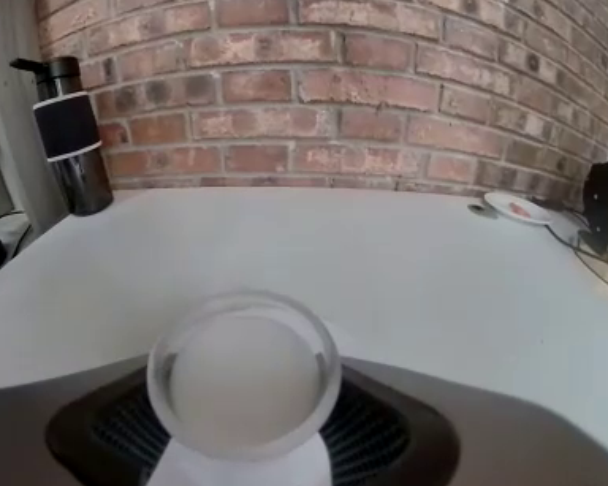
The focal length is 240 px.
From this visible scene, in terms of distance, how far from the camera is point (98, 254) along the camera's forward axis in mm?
223

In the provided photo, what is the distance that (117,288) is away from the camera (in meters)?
0.186

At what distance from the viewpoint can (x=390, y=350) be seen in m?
0.174

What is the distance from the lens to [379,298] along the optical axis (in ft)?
0.721

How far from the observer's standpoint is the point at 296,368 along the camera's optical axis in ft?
0.241

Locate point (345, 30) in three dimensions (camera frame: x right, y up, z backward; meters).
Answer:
(0.081, 0.318, -0.303)

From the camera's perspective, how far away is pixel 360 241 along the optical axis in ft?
0.974

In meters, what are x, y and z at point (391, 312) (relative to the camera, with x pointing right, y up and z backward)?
(0.077, -0.059, -0.207)

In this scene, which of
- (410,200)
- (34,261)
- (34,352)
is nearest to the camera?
(34,352)

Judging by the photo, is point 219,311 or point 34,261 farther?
point 34,261

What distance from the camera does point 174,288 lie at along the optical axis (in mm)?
199

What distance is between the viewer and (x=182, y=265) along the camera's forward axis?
0.229m

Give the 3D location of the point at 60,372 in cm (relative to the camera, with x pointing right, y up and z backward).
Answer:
(-17.5, -10.2, -10.8)

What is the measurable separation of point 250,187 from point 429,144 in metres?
0.335

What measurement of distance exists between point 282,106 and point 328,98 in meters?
0.074

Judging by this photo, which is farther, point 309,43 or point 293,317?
point 309,43

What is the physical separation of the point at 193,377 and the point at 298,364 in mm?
34

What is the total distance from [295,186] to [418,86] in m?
0.274

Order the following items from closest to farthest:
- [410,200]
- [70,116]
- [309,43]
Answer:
1. [70,116]
2. [309,43]
3. [410,200]

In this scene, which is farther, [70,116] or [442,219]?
[442,219]

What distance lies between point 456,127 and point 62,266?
65.0cm

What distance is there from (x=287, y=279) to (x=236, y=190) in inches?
9.45

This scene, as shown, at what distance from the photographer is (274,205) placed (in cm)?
36.6
